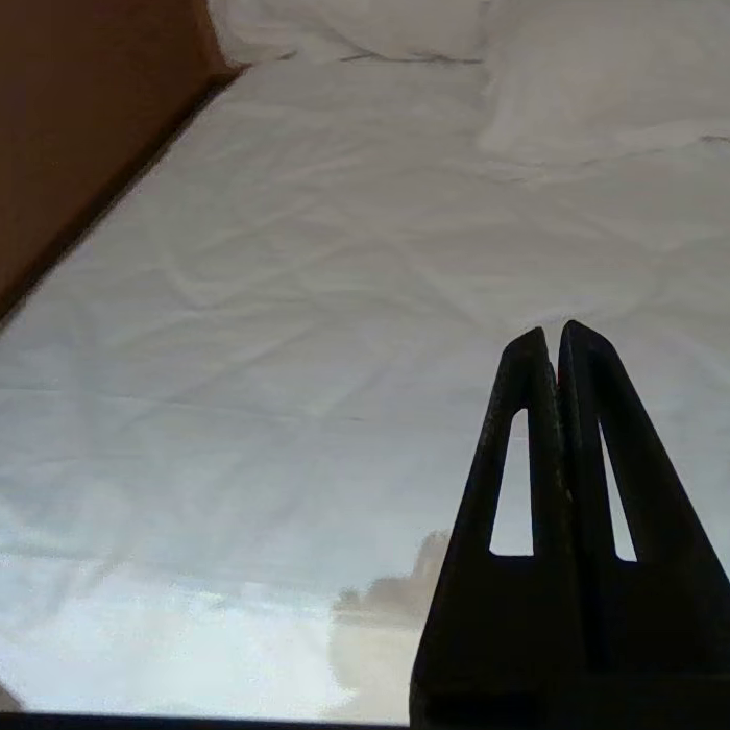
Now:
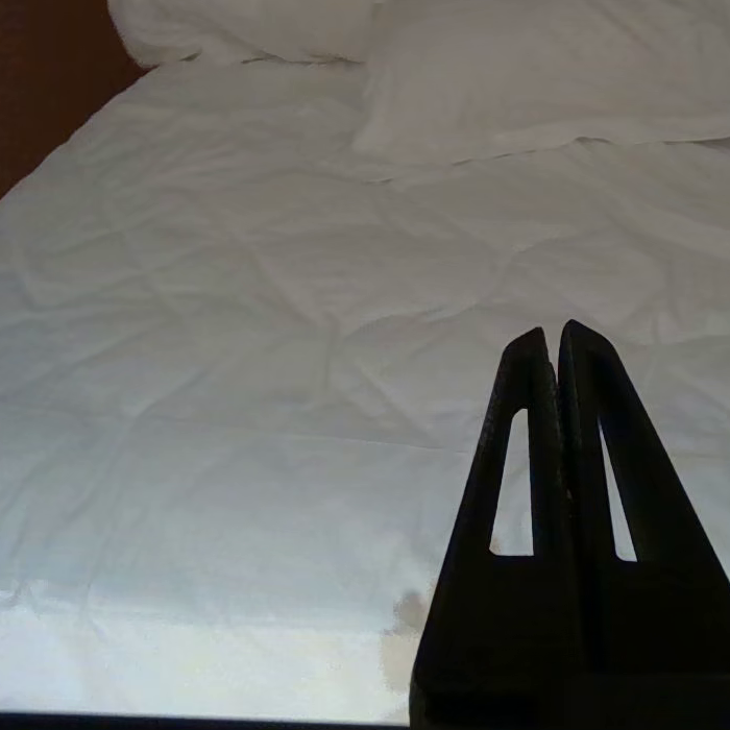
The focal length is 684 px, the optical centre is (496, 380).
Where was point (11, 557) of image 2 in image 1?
[221, 558]
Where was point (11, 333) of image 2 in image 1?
[175, 331]
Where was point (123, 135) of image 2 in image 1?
[239, 133]
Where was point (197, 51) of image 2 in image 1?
[295, 49]
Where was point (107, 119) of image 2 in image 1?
[220, 117]
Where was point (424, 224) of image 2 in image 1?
[567, 223]
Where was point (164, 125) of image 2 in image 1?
[278, 123]
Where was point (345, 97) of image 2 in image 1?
[456, 95]
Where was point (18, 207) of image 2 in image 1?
[150, 205]
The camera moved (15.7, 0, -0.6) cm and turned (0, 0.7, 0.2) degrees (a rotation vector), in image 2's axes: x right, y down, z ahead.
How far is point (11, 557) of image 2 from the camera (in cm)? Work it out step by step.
Same point in image 1: (221, 558)
Lens distortion: small
With the camera's turn undone = (221, 558) rotated by (0, -0.7, -0.2) degrees = (212, 560)
Shift in x = 212 - 11 = 201 px
Pixels from centre = 212 - 496 = -284 px
Depth = (focal length * move right - pixels from centre * move ahead) / shift = (684 * 15.7 - (-284) * (-0.6)) / 201 = (10738.8 - 170.4) / 201 = 10568.4 / 201 = 52.6 cm
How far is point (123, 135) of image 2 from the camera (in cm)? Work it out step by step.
Same point in image 1: (239, 133)
Lens distortion: small
With the camera's turn undone = (239, 133) rotated by (0, -0.7, -0.2) degrees = (229, 133)
Shift in x = 229 - 123 = 106 px
Pixels from centre = 229 - 496 = -267 px
Depth = (focal length * move right - pixels from centre * move ahead) / shift = (684 * 15.7 - (-267) * (-0.6)) / 106 = (10738.8 - 160.2) / 106 = 10578.6 / 106 = 99.8 cm
